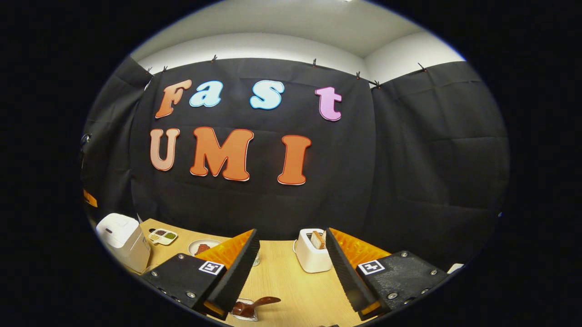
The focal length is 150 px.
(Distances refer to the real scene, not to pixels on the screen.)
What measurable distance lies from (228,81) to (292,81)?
17.10 inches

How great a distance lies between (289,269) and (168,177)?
3.068ft

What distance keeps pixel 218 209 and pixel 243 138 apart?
19.75 inches

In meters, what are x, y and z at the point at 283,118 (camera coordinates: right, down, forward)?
(-0.054, -0.319, 0.813)

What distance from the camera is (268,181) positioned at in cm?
80.5

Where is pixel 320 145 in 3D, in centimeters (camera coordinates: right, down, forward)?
(17.0, -14.4, 85.4)

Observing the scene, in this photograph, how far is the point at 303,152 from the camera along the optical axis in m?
0.827

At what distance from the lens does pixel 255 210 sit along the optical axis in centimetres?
80.0

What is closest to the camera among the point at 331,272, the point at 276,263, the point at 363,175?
the point at 331,272

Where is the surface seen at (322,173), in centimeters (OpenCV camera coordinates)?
(18.0, 4.4, 85.2)

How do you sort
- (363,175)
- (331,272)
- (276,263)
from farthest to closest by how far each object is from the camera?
(363,175) > (276,263) > (331,272)

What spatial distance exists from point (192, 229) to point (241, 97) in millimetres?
1040

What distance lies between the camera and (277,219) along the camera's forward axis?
816 mm

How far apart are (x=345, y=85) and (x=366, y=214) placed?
1.099 metres

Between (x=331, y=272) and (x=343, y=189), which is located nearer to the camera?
(x=331, y=272)

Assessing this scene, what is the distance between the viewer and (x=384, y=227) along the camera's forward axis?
0.697 m

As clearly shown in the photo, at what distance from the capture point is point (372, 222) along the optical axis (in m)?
0.800

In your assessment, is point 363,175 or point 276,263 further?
point 363,175

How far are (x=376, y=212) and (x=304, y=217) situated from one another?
475 millimetres

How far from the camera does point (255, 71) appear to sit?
0.789 meters

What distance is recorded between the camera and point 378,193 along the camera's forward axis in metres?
0.830

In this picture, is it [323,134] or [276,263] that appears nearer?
[276,263]

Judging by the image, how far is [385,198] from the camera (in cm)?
76.5
